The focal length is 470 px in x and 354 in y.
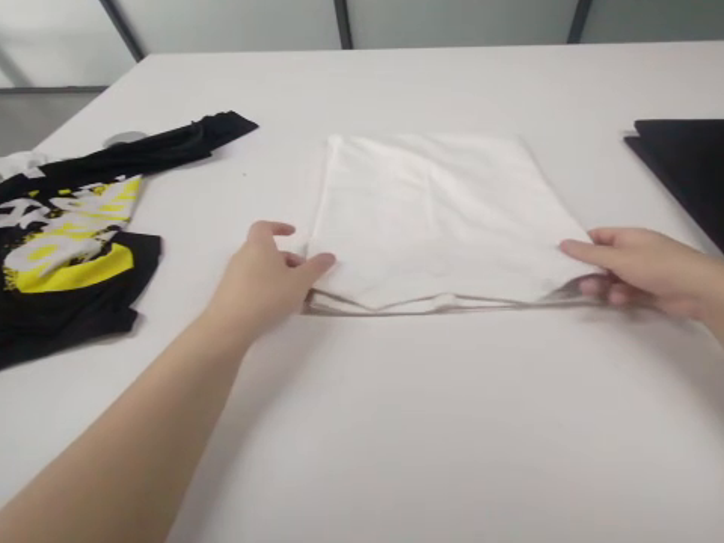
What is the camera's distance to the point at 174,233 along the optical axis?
56.8cm

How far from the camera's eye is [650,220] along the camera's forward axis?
1.657 feet

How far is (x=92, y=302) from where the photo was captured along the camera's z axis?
0.502 meters

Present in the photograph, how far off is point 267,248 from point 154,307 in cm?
15.5

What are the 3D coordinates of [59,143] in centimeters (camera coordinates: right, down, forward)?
(-47.0, -26.7, 70.6)

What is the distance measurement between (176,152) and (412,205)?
0.356 metres

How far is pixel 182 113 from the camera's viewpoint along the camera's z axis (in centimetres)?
72.3

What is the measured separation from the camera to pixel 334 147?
0.628 meters

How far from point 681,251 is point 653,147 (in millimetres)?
319

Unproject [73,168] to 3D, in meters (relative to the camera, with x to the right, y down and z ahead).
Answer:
(-0.381, -0.184, 0.611)

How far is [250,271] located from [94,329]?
18.9cm

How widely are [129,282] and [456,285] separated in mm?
338

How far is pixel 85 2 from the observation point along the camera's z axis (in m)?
1.775

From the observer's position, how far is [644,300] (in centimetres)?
44.1

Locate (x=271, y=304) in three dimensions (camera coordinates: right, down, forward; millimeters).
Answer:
(-74, 30, 413)

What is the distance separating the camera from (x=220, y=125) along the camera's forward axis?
2.277 ft

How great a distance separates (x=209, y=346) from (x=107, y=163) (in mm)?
436

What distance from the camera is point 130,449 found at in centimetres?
34.7
